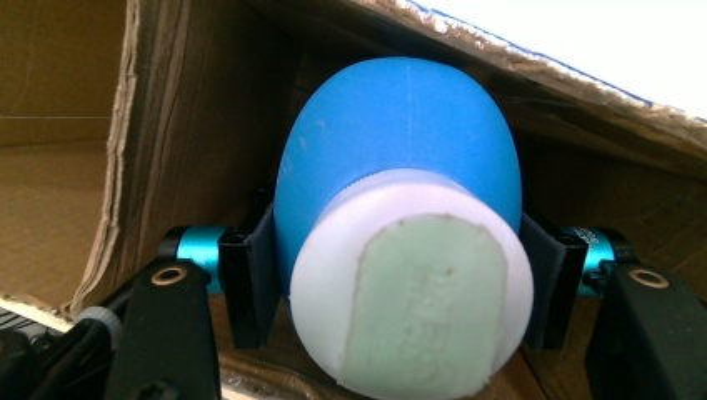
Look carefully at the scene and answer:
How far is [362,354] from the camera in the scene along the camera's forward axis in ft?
0.21

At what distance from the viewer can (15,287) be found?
0.311ft

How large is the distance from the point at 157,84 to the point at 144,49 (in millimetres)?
10

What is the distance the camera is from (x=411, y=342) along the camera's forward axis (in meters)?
0.06

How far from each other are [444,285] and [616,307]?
0.03m

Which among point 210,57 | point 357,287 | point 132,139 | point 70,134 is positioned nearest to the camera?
point 357,287

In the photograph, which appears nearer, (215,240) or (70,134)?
(215,240)

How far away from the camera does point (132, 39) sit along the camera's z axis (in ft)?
0.25

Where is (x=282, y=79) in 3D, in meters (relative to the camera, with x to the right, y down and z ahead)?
(-0.038, -0.065, 0.195)

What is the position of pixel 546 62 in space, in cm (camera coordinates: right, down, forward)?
(3.6, -2.6, 6.8)

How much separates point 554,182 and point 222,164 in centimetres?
16.9

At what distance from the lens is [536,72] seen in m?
0.07

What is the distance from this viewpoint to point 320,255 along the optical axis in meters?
0.06

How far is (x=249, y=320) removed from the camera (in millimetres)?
80

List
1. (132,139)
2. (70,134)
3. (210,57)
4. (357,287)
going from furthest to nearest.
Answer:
1. (70,134)
2. (210,57)
3. (132,139)
4. (357,287)

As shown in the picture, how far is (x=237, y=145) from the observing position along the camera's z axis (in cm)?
15.9

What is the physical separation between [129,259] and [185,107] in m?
0.05

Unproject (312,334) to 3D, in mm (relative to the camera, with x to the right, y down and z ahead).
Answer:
(-7, 24, 65)

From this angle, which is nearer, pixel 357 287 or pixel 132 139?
pixel 357 287

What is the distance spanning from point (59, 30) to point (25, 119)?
0.04 meters

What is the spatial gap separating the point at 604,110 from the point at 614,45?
0.18 meters

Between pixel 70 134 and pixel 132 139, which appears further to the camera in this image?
pixel 70 134

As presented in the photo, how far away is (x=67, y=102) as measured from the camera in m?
0.18
